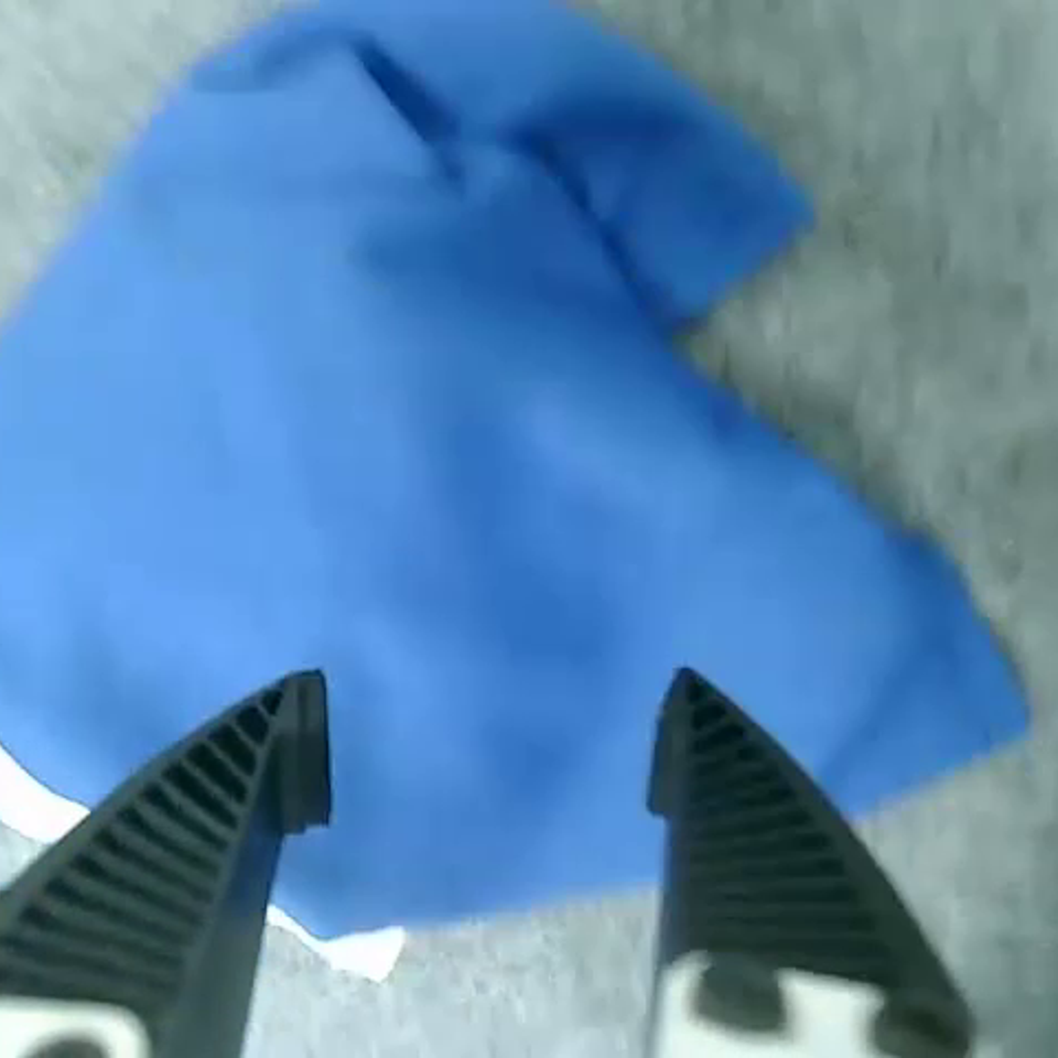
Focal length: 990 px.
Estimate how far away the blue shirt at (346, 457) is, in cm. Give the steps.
True size ≈ 22.8 cm
Edges: (178, 86), (547, 901)
Size in pixels = √((547 − 178)² + (901 − 86)²) = 895 px
Distance = focal length × true size / size in pixels = 990 × 22.8 / 895 = 25.2 cm
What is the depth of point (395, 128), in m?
0.233
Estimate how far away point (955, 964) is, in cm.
24.6
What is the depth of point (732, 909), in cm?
8.7
